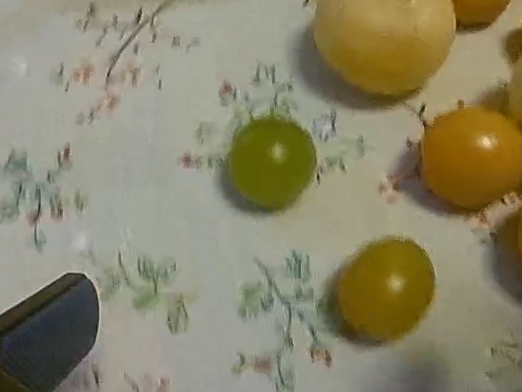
<question>In terms of real-world dimensions, which object is larger, the large pale-yellow round pear at column 385, row 26 or the green round fruit at column 271, row 161?</question>
<answer>large pale-yellow round pear</answer>
<question>In this photo, which way must the green round fruit at column 271, row 161 travel vertically to reach the yellow-green round fruit at column 385, row 289: up or down?</question>
<answer>down</answer>
<question>To get to the green round fruit at column 271, row 161 in this view, which way must the large pale-yellow round pear at column 385, row 26 slide, left or right?</question>
<answer>left</answer>
<question>If the robot picked up the yellow-green round fruit at column 385, row 289, which horizontal direction would it need to carry it to reach the green round fruit at column 271, row 161?</question>
<answer>left</answer>
<question>To reach the large pale-yellow round pear at column 385, row 26 in this image, which way should the yellow-green round fruit at column 385, row 289 go vertically?</question>
<answer>up</answer>
